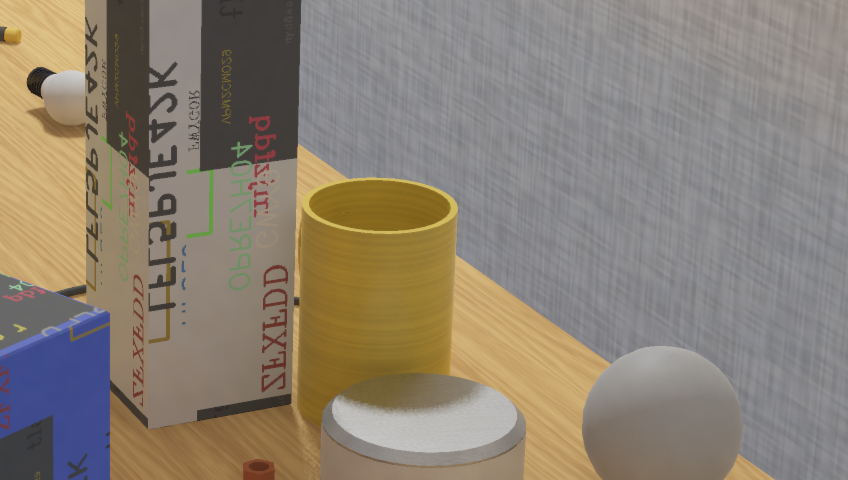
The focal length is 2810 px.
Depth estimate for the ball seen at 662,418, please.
About 113.0 centimetres.
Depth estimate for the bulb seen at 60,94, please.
About 155.9 centimetres.
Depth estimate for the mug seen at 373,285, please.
About 119.3 centimetres.
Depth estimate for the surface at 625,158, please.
About 168.4 centimetres.
